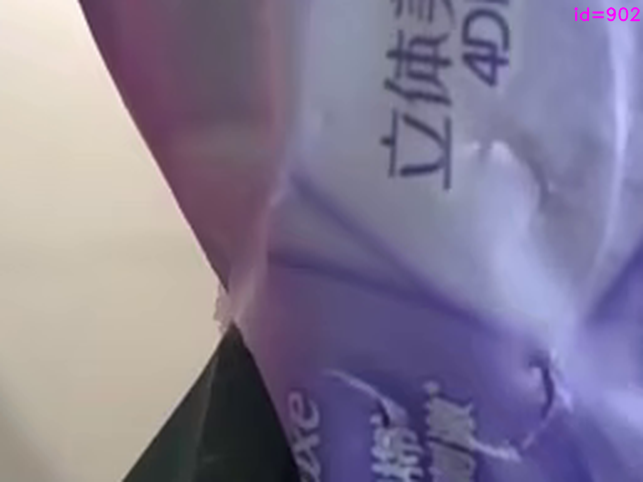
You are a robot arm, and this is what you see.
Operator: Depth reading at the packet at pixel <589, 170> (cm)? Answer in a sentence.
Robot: It's about 5.5 cm away.
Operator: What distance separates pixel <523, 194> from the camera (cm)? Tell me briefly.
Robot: 5.5 cm or so.
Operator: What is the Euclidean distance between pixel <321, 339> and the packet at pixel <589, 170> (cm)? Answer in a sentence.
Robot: I get 1.8 cm.
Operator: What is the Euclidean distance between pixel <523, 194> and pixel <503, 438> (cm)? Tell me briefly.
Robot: About 1.4 cm.
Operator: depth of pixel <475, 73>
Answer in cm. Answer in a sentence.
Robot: That's 5.6 cm.
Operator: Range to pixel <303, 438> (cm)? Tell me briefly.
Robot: About 6.0 cm from the camera.
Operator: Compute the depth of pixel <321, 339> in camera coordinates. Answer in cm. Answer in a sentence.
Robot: Pixel <321, 339> sits about 5.8 cm away.
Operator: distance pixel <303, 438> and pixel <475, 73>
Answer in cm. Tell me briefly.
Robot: approx 2.4 cm
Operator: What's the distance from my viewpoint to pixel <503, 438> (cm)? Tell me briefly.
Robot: About 5.6 cm from the camera.
